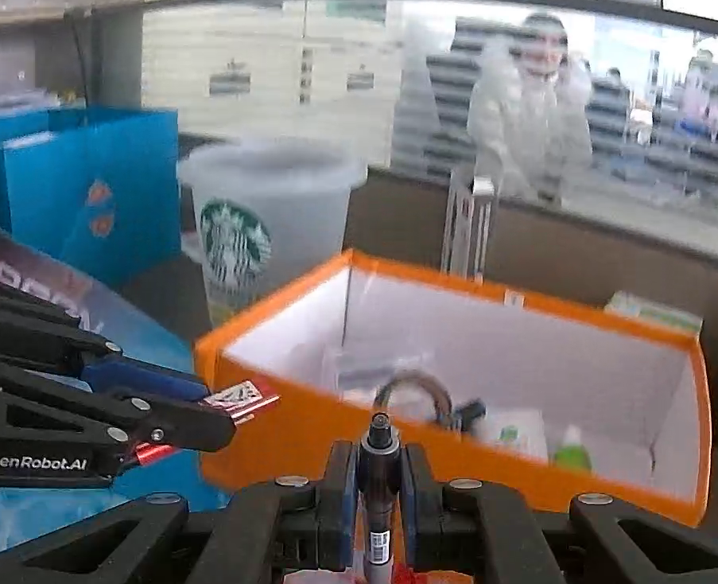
From the viewpoint of this photo, the spot at (712, 212) is 47.7 centimetres away.
Relative to the camera, the spot at (611, 44) sits at a depth of 48.8 centimetres.
Between the spot at (314, 278) and the spot at (561, 216), the object deeper in the scene is the spot at (561, 216).
